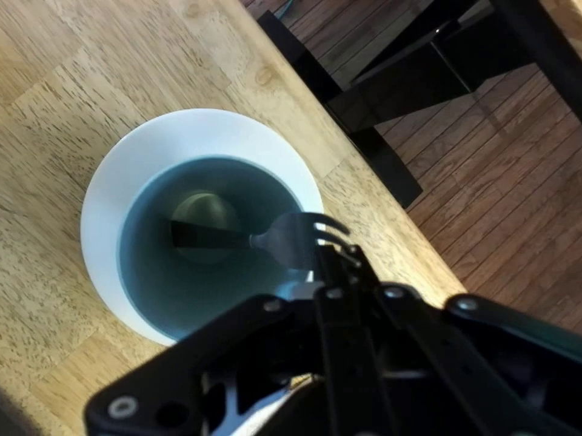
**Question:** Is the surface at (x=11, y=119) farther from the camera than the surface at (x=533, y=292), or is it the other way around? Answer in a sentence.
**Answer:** Seen from the camera, of the surface at (x=11, y=119) and the surface at (x=533, y=292) the further one is the surface at (x=533, y=292).

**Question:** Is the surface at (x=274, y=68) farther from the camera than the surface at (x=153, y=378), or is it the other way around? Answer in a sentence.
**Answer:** Seen from the camera, of the surface at (x=274, y=68) and the surface at (x=153, y=378) the further one is the surface at (x=274, y=68).

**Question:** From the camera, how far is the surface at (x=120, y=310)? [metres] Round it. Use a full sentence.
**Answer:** The distance from the camera to the surface at (x=120, y=310) comes out to 0.31 m.

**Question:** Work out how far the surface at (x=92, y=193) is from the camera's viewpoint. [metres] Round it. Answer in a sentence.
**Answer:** The surface at (x=92, y=193) has a depth from the camera of 0.30 m.

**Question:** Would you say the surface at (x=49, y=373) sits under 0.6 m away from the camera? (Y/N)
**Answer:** Y

